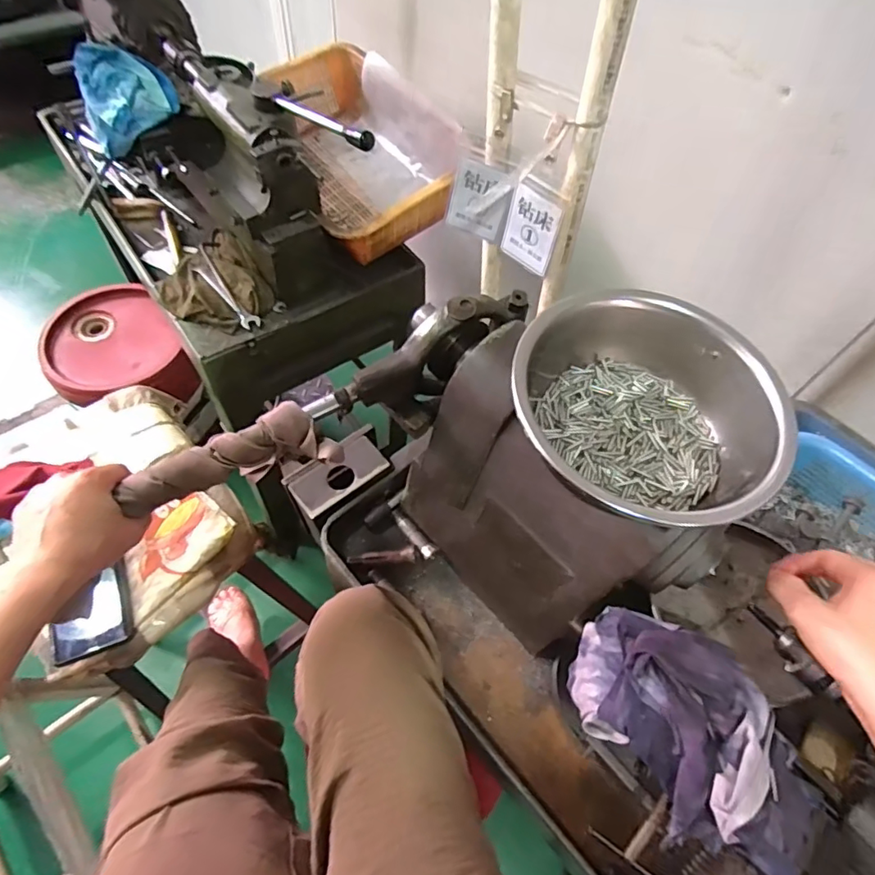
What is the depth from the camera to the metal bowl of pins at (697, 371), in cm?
37.6
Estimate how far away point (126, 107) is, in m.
0.67
